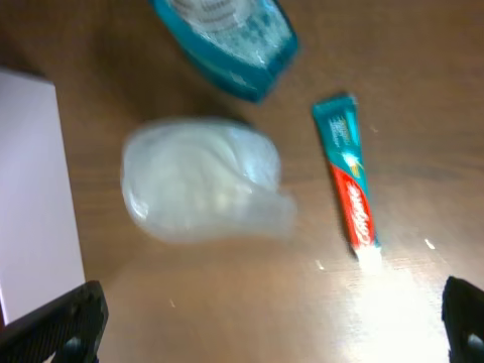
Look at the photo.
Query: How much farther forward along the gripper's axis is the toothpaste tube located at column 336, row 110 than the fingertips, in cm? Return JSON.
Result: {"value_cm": 18.8}
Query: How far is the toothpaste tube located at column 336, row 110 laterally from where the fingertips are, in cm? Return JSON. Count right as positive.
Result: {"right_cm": 5.7}
